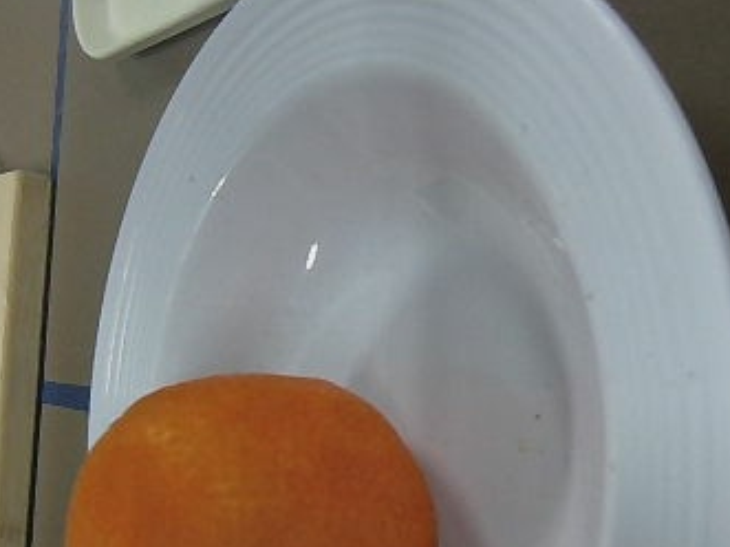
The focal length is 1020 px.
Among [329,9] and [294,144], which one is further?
[294,144]

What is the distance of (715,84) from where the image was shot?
0.18 metres

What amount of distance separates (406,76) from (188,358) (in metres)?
0.11

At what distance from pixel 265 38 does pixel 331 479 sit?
10.7cm

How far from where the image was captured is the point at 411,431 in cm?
23.3

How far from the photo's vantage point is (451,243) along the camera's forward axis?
225 millimetres

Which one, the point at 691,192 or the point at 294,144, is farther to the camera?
the point at 294,144

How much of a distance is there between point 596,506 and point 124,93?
28.4cm

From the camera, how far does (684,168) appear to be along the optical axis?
14.2 cm

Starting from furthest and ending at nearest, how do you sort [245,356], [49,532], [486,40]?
[49,532], [245,356], [486,40]

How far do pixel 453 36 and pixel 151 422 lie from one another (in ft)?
0.32

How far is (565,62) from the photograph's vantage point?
166 mm

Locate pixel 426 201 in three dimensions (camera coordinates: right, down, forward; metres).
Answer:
(0.014, -0.016, 0.227)

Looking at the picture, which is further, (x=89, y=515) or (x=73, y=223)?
(x=73, y=223)

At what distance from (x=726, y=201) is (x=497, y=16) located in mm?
52

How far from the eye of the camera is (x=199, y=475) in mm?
197

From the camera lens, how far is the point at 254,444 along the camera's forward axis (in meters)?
0.20

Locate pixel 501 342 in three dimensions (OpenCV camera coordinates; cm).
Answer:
(2.9, 1.5, 21.2)

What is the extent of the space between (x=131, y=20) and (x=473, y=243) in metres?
0.22

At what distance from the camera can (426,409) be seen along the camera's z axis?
230mm

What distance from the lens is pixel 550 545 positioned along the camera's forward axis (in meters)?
0.20

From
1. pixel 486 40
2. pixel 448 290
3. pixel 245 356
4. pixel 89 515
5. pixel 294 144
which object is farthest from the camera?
pixel 245 356

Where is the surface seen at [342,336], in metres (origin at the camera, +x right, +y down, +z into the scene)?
(-0.005, 0.016, 0.256)
